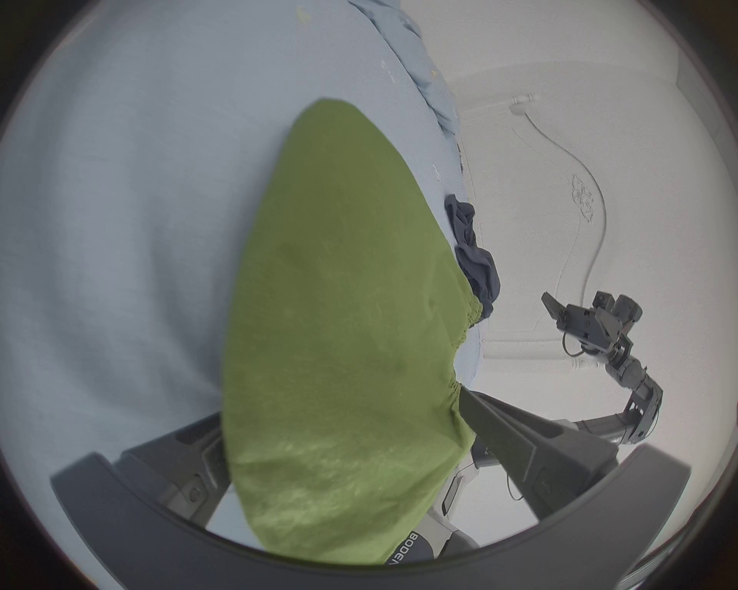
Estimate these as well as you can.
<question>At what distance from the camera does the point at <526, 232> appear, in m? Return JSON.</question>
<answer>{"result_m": 0.702}</answer>
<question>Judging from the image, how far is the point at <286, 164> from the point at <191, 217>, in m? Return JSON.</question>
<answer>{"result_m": 0.052}</answer>
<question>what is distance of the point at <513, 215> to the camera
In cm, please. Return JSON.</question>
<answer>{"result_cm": 73.6}</answer>
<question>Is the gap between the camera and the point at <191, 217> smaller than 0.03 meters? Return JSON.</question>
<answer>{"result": false}</answer>
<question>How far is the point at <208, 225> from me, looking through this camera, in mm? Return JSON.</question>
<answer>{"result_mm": 62}</answer>
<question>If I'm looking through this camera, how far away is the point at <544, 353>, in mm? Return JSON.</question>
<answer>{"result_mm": 635}</answer>
